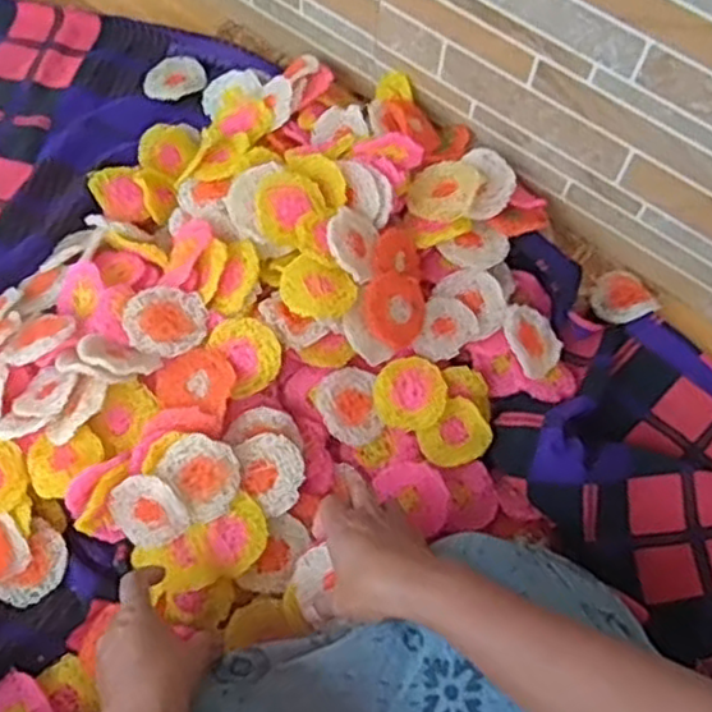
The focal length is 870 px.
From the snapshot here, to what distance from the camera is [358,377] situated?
751 millimetres

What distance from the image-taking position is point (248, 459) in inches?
27.50

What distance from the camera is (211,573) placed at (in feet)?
2.206

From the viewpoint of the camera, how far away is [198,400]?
2.312 feet

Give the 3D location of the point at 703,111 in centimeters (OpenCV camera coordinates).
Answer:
(25.8, -18.2, 67.1)

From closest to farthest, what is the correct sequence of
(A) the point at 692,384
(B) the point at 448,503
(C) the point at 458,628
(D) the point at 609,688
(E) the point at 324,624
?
(D) the point at 609,688, (C) the point at 458,628, (E) the point at 324,624, (B) the point at 448,503, (A) the point at 692,384

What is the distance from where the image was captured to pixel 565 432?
2.360 feet

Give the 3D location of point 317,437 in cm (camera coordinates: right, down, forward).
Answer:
(-3.4, 6.9, 73.3)

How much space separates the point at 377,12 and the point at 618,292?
34.2cm

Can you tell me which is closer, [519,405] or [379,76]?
[519,405]

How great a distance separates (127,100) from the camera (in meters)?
0.910

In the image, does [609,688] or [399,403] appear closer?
[609,688]

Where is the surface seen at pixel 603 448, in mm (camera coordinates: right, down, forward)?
(202, 76, 731)

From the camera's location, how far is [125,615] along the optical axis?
1.853 ft

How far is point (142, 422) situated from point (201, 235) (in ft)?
0.563

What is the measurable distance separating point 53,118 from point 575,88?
0.524 meters

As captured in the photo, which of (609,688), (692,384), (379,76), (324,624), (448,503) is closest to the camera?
(609,688)

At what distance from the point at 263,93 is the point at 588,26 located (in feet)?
1.083

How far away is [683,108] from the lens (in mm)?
680

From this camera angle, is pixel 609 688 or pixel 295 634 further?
pixel 295 634

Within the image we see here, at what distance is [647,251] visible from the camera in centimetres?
81.3

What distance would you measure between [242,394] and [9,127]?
41.5cm

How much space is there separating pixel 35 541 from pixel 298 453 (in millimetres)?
225
